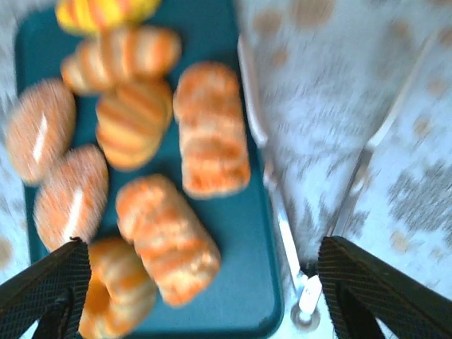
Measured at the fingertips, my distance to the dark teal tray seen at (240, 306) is 22cm.
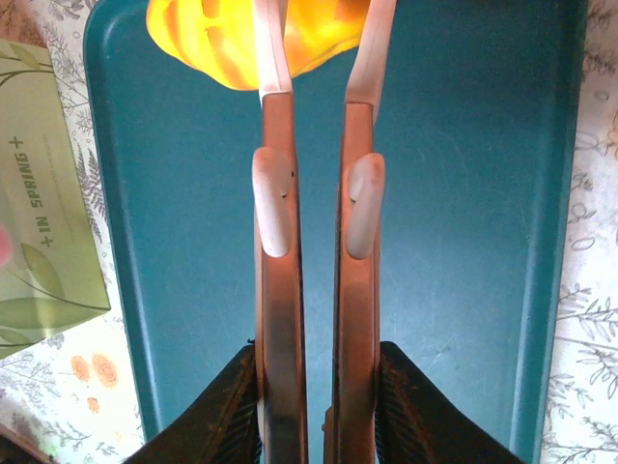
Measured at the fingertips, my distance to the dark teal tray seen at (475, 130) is 12cm.
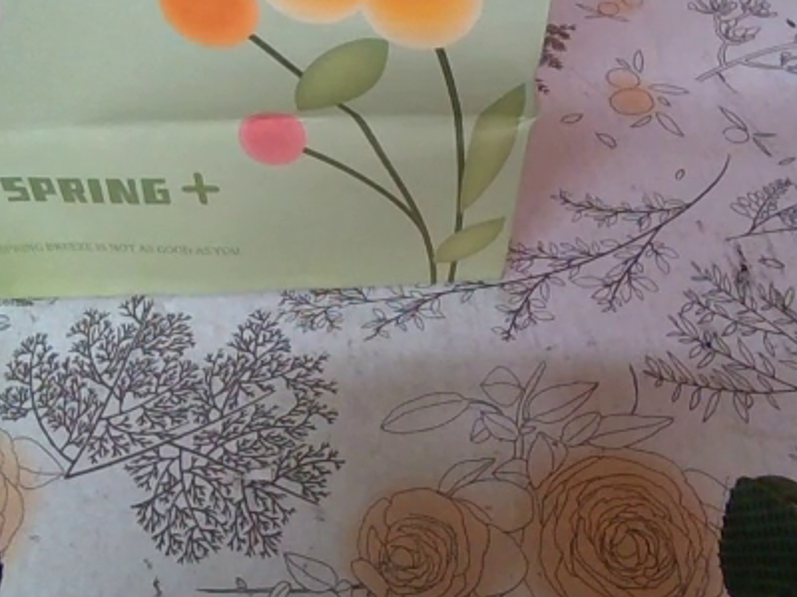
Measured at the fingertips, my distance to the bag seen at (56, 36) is 10cm.
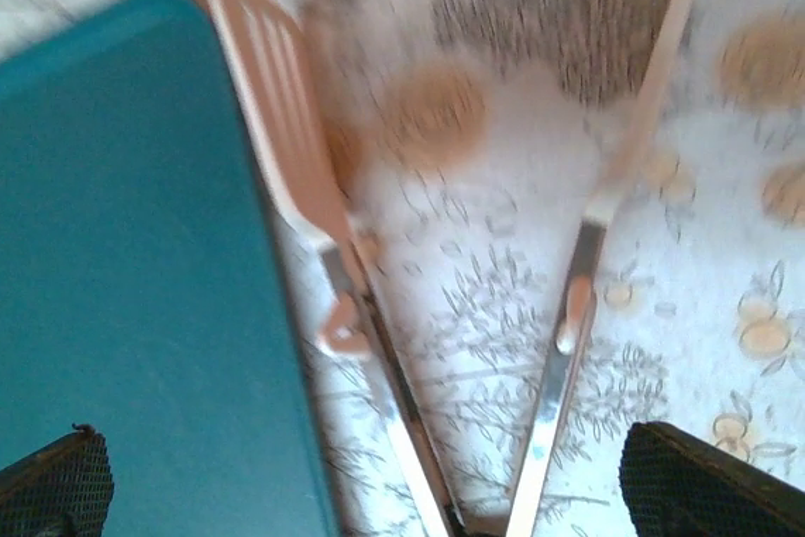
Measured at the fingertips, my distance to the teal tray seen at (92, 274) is 19cm.
